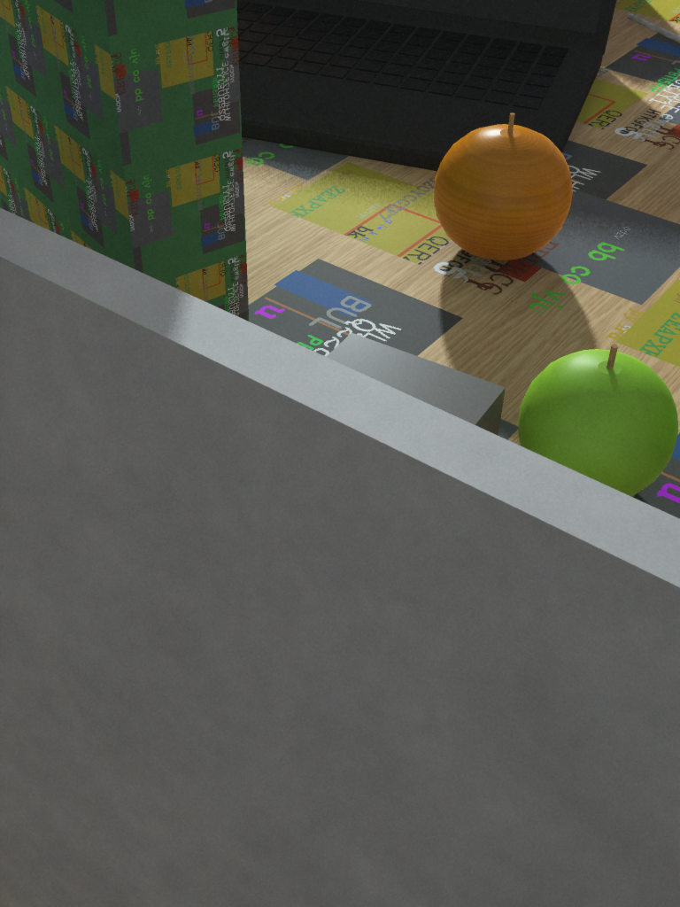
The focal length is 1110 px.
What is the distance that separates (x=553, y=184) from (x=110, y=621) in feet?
1.009

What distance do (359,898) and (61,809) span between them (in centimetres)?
22.6

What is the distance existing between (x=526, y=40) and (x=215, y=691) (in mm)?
590

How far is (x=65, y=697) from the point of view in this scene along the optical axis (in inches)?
19.42

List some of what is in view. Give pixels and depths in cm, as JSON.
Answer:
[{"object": "laptop", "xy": [414, 72], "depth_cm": 75.5}]

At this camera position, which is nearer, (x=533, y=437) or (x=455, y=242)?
(x=533, y=437)

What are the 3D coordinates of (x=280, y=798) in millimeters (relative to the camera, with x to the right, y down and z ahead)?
(-22, 129, 414)

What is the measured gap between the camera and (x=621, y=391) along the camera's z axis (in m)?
0.417

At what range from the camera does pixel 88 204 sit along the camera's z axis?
0.476 metres

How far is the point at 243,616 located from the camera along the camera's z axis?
1.178ft

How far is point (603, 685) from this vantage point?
0.884 feet

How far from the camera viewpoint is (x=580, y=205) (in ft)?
2.113

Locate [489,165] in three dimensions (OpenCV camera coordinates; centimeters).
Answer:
(7.4, -14.3, 55.0)

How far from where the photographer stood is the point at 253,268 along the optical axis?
0.583 meters

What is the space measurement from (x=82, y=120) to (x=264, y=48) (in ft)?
1.220

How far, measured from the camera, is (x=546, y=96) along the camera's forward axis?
0.732m

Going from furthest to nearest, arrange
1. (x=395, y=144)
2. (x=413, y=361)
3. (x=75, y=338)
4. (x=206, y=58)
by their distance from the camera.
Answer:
(x=395, y=144)
(x=413, y=361)
(x=206, y=58)
(x=75, y=338)

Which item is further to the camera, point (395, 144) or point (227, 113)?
point (395, 144)
